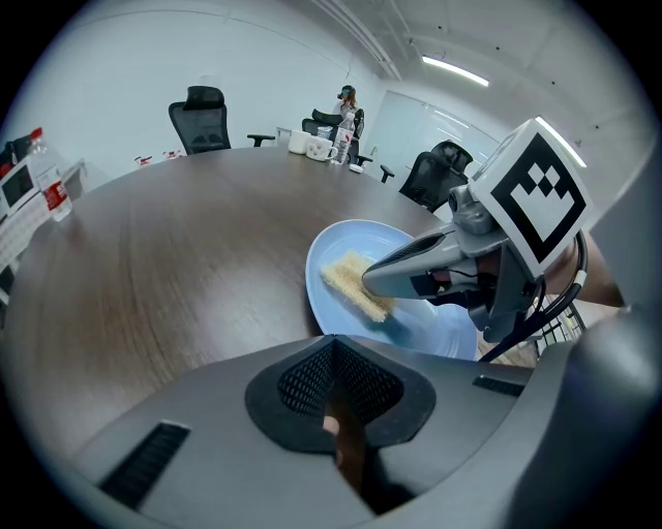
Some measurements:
> distance camera the spot at <425, 128>
3.010 meters
> Depth estimate for the spot at <203, 256>, please.
0.161 meters
> Distance of the spot at <290, 365> relative to the spot at <203, 256>?
0.177 meters
